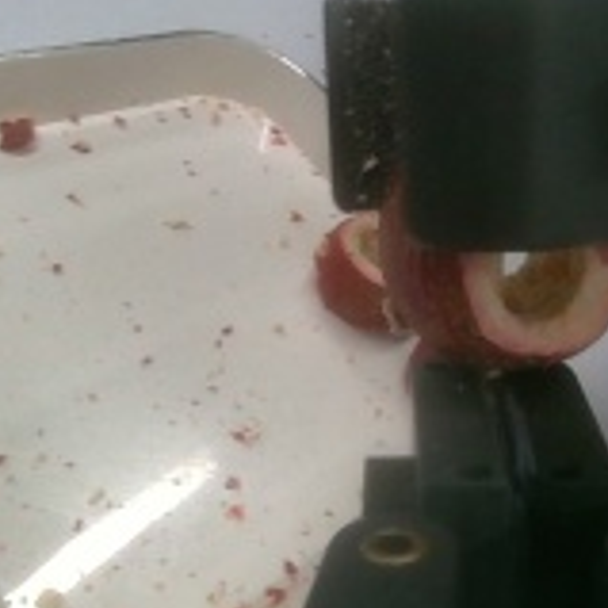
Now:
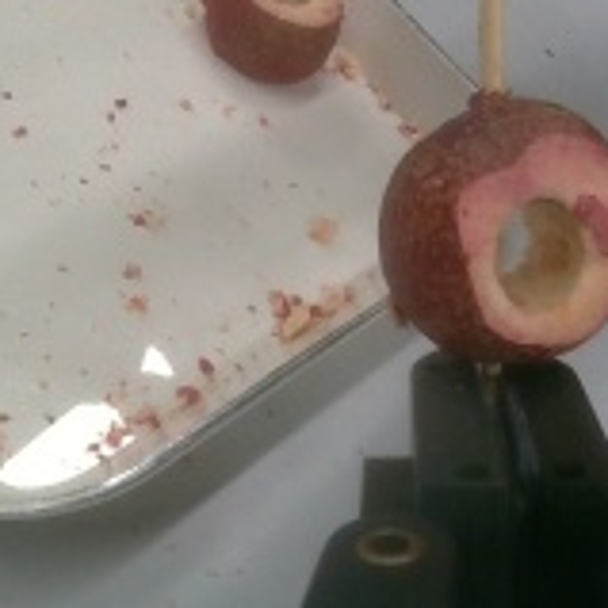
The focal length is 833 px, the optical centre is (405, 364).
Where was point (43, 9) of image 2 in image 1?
[168, 250]
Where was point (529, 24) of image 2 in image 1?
hidden
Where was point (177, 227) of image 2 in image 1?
[269, 441]
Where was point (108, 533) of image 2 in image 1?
out of view
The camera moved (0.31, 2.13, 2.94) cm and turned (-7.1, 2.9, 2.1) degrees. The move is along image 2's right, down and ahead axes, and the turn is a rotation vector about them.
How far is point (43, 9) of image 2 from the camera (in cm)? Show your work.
Match in image 1: (168, 250)
Lens distortion: small
Corrected for the turn = (168, 250) rotated by (7.1, -2.9, -2.1) degrees = (109, 150)
Disparity in y = 150 - 9 = 141 px
Pixels from centre = 150 - 364 = -214 px
Depth = (focal length × move down - pixels from centre × move ahead) / disparity = (833 × 2.13 - (-214) × 2.94) / 141 = (1774.29 - (-629.16)) / 141 = 2403.45 / 141 = 17.0 cm
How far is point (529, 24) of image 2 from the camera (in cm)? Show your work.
Match in image 1: hidden, so can't triangulate
Depth by eye ≈ 25.7 cm
